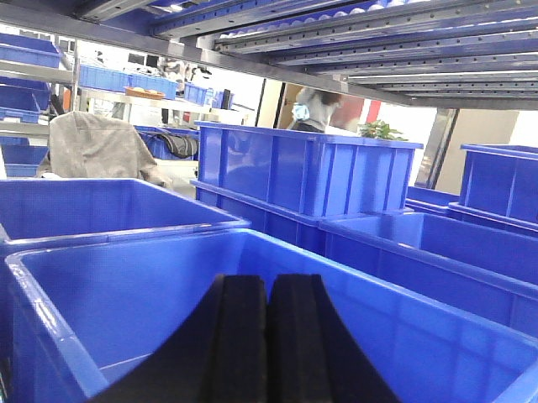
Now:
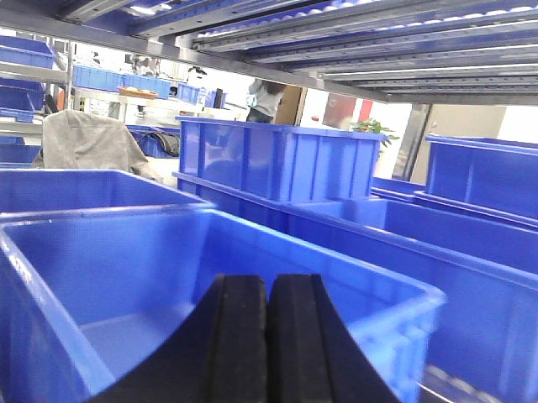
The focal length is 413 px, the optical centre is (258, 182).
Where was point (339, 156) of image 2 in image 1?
[374, 167]
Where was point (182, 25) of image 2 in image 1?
[211, 25]
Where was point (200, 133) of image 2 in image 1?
[222, 139]
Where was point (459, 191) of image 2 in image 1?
[499, 204]
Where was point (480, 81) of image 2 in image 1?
[518, 85]
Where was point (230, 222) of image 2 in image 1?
[269, 244]
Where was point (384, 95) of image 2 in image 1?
[408, 98]
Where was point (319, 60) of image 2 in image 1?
[350, 63]
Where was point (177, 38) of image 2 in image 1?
[199, 38]
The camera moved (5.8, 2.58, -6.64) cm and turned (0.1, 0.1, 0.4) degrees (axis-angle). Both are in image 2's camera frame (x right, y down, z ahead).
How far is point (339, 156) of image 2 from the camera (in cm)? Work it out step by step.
Match in image 1: (374, 167)
Lens distortion: small
Without the rotation = (374, 167) rotated by (-0.1, -0.1, -0.4) degrees = (373, 167)
Disparity in x = 373 − 339 = 34 px
Pixels from centre = 373 − 258 = 115 px
Depth = (focal length × move right − pixels from centre × move ahead) / disparity = (413 × 5.8 − 115 × (-6.64)) / 34 = (2395.4 − (-763.6)) / 34 = 3159 / 34 = 92.9 cm
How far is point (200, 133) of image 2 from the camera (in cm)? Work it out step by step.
Match in image 1: (222, 139)
Lens distortion: small
Without the rotation = (222, 139) rotated by (-0.1, -0.1, -0.4) degrees = (221, 140)
Disparity in x = 221 − 200 = 21 px
Pixels from centre = 221 − 258 = -37 px
Depth = (focal length × move right − pixels from centre × move ahead) / disparity = (413 × 5.8 − (-37) × (-6.64)) / 21 = (2395.4 − 245.68) / 21 = 2149.72 / 21 = 102.4 cm
